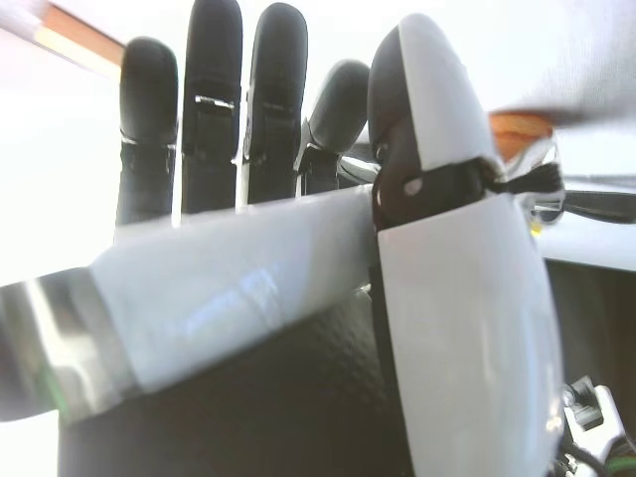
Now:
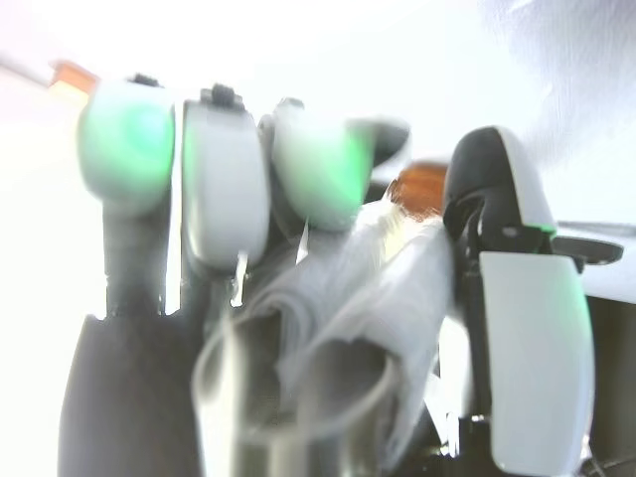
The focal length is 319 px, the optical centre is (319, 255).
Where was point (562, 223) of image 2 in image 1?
[595, 177]
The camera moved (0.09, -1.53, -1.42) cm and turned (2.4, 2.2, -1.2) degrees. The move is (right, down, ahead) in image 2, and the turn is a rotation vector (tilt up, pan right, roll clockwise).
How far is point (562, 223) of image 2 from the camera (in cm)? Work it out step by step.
In image 1: (595, 177)
Lens distortion: too large to triangulate
Depth by eye ≈ 23.5 cm
